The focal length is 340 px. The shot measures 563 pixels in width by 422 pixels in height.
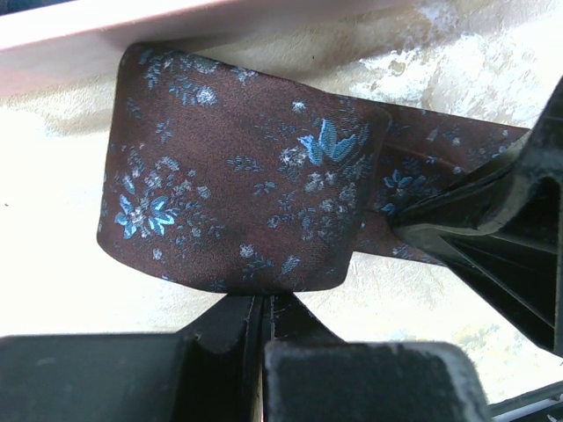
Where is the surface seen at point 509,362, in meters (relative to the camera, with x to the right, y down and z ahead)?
(0.138, 0.092, 0.211)

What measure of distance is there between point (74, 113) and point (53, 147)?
17 mm

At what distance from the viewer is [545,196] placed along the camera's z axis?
0.076 metres

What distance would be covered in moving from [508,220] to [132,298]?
0.155m

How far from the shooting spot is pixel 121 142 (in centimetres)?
10.0

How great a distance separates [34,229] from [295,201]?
123 millimetres

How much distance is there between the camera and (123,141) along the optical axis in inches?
3.93

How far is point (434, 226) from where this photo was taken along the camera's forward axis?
0.125m

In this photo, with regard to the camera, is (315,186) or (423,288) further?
(423,288)

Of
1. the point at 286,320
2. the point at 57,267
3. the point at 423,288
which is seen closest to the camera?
the point at 286,320

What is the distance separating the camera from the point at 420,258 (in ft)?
0.574

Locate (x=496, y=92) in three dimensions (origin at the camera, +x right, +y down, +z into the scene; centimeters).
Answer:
(10.3, -6.0, 16.7)

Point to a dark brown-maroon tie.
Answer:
(237, 193)

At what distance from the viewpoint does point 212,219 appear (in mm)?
98

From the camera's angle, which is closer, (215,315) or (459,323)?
(215,315)

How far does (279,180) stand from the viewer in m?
0.097

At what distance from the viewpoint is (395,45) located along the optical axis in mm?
154
